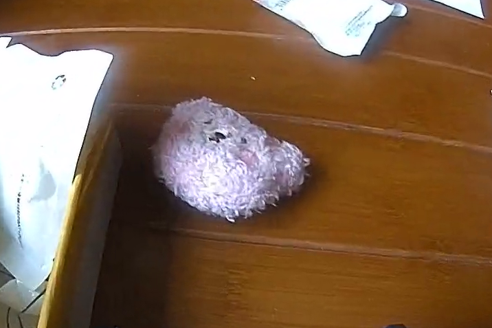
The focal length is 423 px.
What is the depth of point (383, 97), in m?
0.208
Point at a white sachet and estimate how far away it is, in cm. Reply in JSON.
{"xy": [326, 14], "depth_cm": 23.0}
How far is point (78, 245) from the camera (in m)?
0.127
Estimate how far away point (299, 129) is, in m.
0.193
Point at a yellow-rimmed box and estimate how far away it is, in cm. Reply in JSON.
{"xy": [71, 237], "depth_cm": 12.2}
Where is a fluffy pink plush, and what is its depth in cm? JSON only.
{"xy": [229, 168], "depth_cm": 14.4}
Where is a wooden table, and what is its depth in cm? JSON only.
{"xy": [326, 292], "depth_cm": 15.6}
